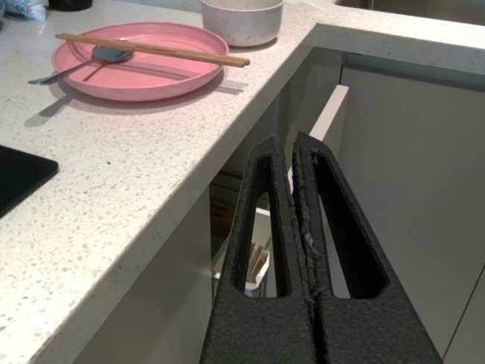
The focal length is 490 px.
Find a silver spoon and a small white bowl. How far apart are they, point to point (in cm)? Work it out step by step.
Silver spoon: at (110, 56), depth ≈ 59.4 cm
Small white bowl: at (242, 11), depth ≈ 61.1 cm
Gap in the image plane ≈ 17.2 cm
Depth gap = 61.1 - 59.4 = 1.7 cm
Total distance = sqrt(gap in the image plane^2 + depth gap^2) = sqrt(17.2^2 + 1.7^2) = 17.3 cm
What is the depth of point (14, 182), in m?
0.39
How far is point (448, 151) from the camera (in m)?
0.80
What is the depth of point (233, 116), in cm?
50.5
